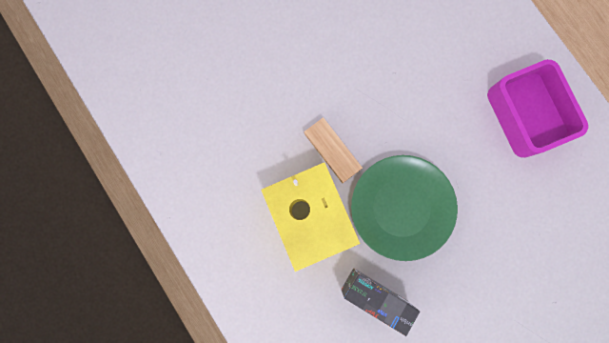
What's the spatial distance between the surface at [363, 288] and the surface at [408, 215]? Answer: approximately 13.2 cm
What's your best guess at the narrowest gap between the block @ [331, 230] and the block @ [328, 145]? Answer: approximately 0.7 cm
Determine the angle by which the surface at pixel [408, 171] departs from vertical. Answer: approximately 60 deg
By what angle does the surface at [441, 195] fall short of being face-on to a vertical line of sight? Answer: approximately 30 deg
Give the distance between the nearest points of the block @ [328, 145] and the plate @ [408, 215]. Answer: approximately 0.6 cm
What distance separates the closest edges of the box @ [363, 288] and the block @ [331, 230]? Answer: approximately 3.1 cm
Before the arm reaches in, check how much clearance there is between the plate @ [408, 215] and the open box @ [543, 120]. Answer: approximately 10.4 cm
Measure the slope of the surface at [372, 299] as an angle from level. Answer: approximately 0 deg
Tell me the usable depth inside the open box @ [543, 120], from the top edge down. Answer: approximately 3.7 cm
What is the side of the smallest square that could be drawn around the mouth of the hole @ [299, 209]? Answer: approximately 2.7 cm
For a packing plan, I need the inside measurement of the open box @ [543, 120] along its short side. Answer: approximately 7.1 cm
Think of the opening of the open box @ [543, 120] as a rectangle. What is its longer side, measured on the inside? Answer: approximately 9.8 cm
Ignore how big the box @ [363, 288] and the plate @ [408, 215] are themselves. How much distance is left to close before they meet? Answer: approximately 3.3 cm
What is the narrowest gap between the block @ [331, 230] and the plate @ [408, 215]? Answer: approximately 0.6 cm
